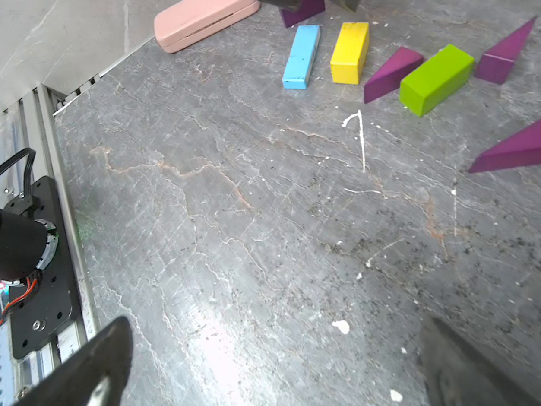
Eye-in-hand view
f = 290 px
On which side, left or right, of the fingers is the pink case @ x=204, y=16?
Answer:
left
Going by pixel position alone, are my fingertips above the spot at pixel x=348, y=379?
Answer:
yes
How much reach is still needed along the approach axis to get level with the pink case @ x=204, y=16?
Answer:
approximately 0.40 m
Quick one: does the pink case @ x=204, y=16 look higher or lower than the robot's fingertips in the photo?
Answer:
higher
